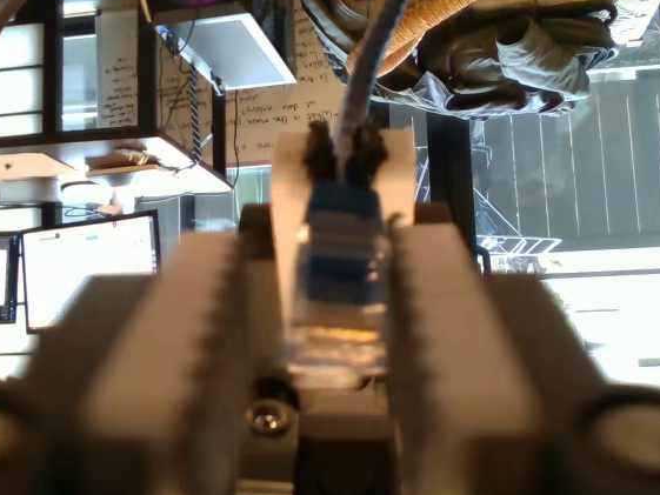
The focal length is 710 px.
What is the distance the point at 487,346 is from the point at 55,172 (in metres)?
2.044

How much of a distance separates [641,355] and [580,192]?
737mm

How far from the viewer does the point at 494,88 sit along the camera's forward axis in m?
1.993

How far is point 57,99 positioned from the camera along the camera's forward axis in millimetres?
2536

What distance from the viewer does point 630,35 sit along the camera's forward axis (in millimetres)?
2073

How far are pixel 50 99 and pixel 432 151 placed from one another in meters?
1.486

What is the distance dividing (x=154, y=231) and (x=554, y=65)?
119.4 centimetres

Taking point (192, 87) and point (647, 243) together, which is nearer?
point (192, 87)

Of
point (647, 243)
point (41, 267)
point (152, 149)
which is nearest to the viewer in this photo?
point (152, 149)

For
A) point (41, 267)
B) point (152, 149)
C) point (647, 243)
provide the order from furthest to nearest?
point (647, 243) → point (41, 267) → point (152, 149)

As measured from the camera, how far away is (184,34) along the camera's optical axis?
5.664 feet

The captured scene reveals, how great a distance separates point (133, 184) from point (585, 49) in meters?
1.289

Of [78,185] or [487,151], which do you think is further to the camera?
[487,151]

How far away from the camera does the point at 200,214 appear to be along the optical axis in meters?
2.911

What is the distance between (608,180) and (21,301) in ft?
7.823

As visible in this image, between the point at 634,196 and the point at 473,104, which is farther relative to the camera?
the point at 634,196

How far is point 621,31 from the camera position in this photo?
203.5 cm

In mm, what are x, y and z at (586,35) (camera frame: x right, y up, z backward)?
(662, 546, -1870)

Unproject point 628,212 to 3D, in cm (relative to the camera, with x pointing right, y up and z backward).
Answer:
(128.4, 15.2, -311.0)

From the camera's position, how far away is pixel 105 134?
171.8 cm

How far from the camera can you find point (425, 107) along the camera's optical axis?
2.055 metres

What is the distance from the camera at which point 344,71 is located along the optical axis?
6.843 feet

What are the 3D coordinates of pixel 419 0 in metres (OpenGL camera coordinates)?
(0.142, 0.392, -1.146)
